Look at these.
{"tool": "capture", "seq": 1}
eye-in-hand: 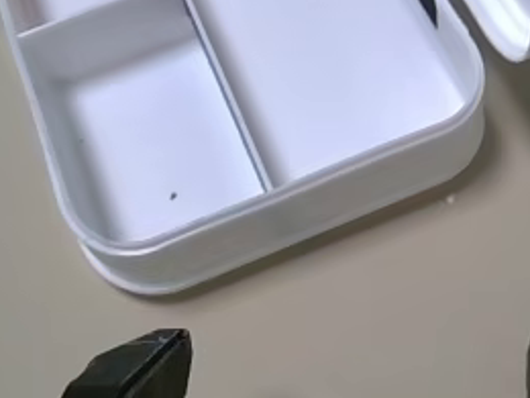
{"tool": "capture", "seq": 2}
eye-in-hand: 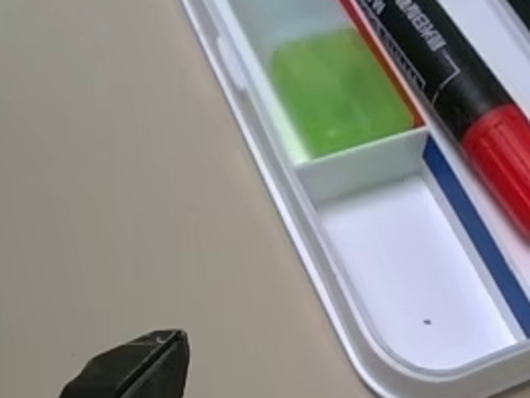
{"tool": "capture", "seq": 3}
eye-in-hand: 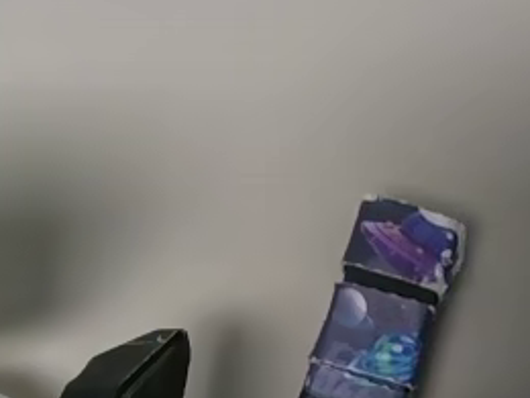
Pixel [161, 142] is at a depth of 14.4cm.
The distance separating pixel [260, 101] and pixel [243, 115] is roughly 0.4cm.
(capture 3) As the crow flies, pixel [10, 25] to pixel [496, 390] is 10.8cm.
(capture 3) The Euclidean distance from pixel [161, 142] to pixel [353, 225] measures 3.7cm.
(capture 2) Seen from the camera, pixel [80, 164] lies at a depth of 20.4cm.
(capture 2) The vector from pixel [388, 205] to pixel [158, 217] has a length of 5.4cm.
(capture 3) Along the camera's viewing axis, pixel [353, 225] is 13.2cm out.
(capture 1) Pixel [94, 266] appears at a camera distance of 16.0cm.
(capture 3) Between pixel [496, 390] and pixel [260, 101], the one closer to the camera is pixel [496, 390].
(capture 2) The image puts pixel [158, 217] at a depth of 19.4cm.
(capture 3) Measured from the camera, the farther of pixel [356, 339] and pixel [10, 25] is pixel [10, 25].
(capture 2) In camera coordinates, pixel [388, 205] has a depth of 19.2cm.
